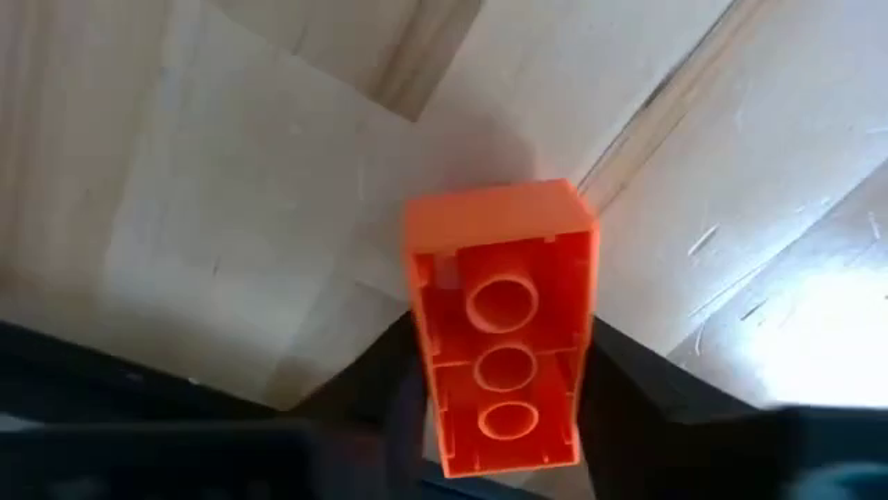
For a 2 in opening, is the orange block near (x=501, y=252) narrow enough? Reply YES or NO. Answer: YES.
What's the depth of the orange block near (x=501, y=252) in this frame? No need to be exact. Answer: 8 cm.
